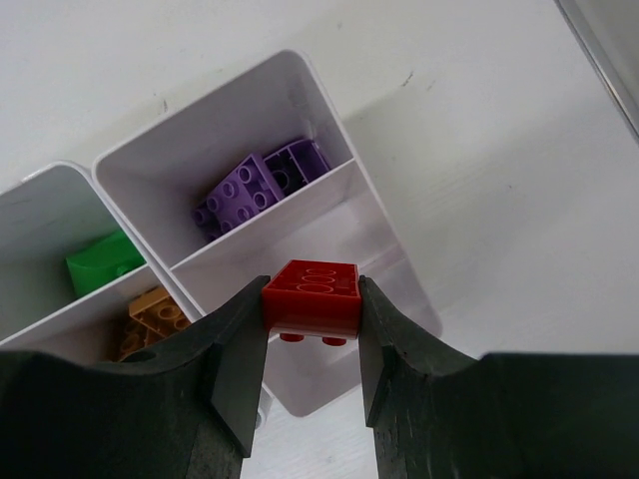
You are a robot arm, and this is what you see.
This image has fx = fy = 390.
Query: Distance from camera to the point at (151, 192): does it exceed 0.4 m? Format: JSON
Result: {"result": false}
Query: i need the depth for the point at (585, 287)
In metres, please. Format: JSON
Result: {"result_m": 0.275}
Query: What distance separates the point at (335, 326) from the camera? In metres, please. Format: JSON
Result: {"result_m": 0.122}
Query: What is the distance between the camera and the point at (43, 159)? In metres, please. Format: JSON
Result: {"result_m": 0.286}
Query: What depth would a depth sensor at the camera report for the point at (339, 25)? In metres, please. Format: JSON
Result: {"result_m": 0.288}
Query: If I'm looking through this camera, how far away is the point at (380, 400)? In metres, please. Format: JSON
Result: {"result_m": 0.076}
